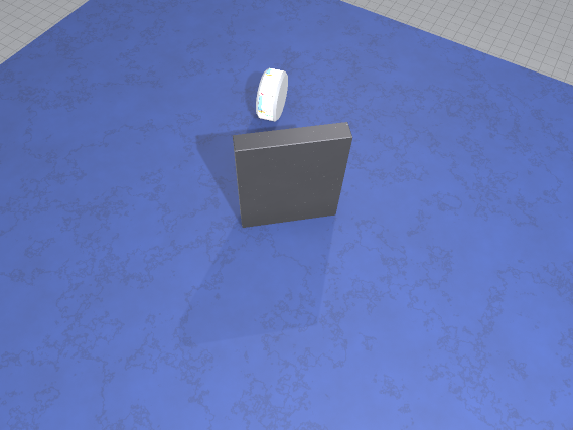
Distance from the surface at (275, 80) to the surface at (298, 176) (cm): 22 cm
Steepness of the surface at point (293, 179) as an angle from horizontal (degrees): 90°
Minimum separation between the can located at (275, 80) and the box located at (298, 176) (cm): 16 cm
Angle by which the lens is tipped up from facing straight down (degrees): 31°
